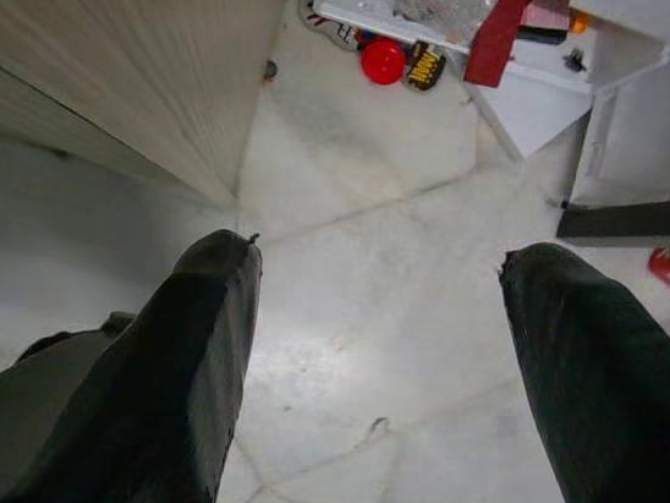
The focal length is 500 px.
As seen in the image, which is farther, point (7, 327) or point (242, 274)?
point (7, 327)

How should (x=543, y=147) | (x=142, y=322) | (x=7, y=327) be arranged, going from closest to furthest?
(x=142, y=322)
(x=7, y=327)
(x=543, y=147)

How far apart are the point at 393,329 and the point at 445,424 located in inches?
5.87

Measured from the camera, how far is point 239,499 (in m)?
0.63

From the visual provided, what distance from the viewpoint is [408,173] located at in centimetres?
63.1

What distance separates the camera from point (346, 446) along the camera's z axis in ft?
2.12

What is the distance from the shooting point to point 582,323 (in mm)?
70

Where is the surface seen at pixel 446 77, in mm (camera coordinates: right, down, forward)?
(145, -224, 626)

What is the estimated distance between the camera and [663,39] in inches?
19.31

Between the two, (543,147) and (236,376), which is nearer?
(236,376)

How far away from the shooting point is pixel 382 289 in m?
0.64

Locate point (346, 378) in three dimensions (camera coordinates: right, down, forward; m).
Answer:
(0.015, 0.163, 0.640)

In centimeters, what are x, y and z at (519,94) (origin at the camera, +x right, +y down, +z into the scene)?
(23.3, -19.8, 61.4)

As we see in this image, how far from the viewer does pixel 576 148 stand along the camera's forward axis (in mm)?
653

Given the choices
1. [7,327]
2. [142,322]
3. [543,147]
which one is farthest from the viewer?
[543,147]

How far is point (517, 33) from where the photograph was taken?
576 millimetres

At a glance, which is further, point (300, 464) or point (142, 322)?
point (300, 464)

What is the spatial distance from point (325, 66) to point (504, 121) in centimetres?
23.6

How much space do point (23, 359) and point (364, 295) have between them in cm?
42.9

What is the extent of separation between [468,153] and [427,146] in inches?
2.27

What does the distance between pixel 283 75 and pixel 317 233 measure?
0.20 metres

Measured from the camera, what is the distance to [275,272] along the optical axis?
0.62 meters

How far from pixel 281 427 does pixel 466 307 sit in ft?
0.94
